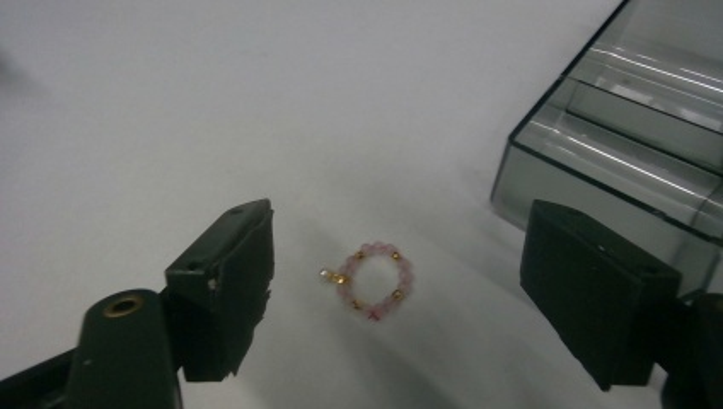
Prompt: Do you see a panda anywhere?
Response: No

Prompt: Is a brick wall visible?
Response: No

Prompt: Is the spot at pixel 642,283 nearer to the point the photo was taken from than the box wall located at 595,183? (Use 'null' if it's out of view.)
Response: Yes

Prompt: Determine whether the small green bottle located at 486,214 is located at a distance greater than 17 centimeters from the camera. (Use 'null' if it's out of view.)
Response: null

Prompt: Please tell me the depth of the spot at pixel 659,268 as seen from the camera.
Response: Approximately 6.3 centimeters

